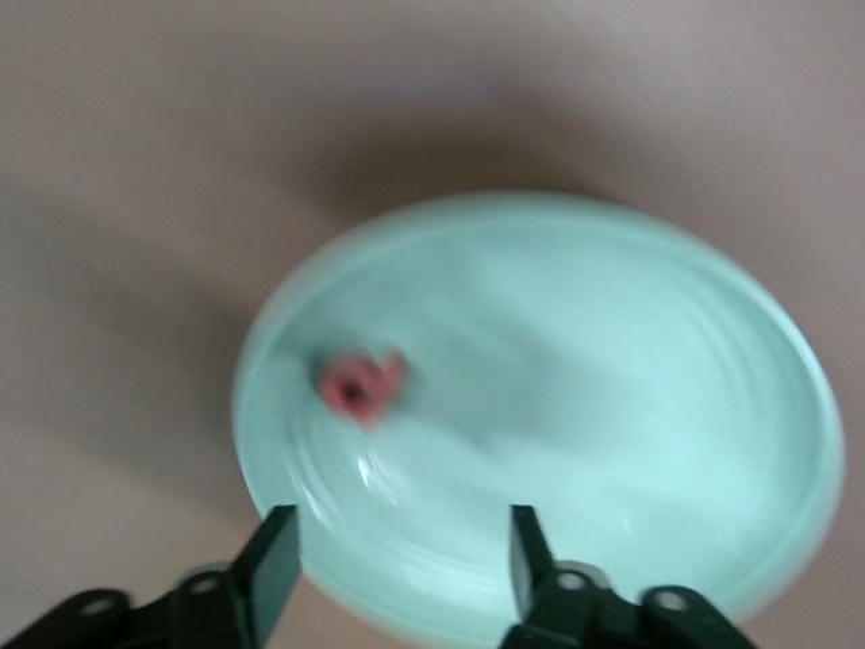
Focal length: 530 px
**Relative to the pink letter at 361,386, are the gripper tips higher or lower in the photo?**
Lower

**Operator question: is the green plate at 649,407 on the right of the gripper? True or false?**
True

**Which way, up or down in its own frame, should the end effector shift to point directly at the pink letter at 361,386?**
Up

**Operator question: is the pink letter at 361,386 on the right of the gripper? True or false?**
False

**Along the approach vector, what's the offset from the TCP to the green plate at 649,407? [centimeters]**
Approximately 2.1 cm

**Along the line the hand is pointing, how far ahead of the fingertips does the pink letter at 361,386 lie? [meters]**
Approximately 0.027 m

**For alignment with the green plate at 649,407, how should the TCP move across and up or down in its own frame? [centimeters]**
Right by 8.5 cm, then up by 3.3 cm

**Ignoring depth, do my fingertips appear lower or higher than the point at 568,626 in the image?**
Higher

